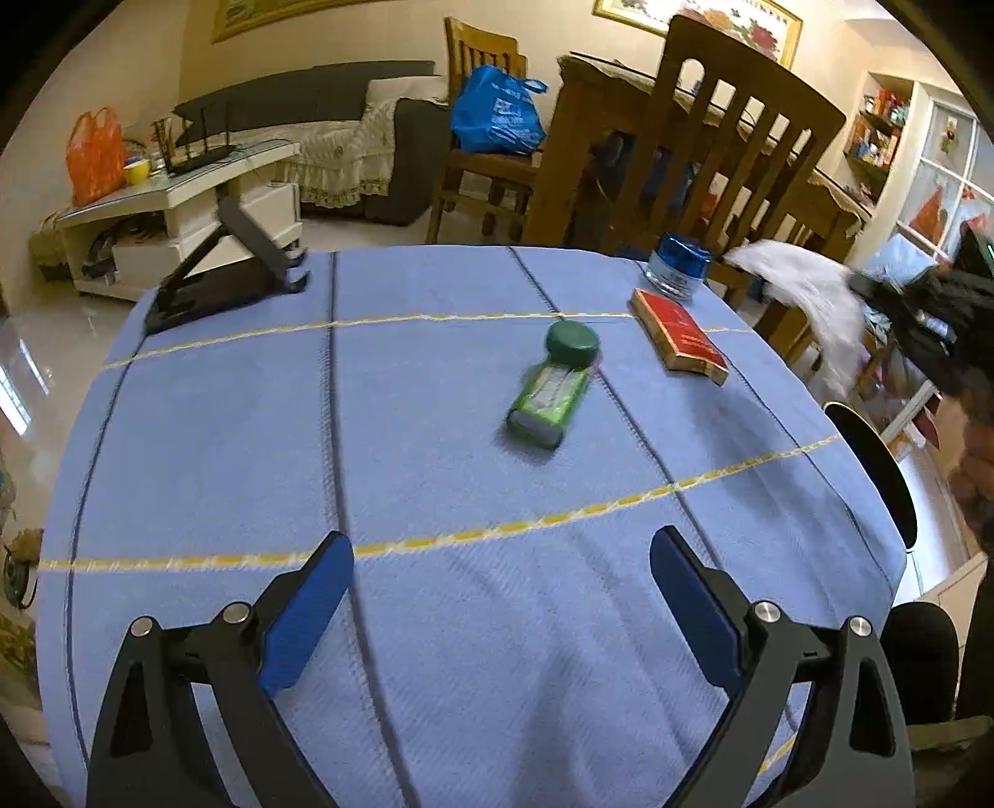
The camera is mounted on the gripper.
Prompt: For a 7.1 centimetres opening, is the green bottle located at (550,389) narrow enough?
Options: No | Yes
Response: Yes

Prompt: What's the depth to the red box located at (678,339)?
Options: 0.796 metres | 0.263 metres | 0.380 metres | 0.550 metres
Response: 0.263 metres

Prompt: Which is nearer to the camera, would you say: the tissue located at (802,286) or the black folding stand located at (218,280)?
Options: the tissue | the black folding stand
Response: the tissue

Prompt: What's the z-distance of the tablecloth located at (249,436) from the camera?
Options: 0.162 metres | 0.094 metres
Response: 0.162 metres

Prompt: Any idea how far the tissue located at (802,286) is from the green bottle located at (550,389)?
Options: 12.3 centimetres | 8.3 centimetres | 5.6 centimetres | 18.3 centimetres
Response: 18.3 centimetres

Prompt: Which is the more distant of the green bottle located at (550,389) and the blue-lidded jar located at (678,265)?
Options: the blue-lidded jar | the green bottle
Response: the blue-lidded jar

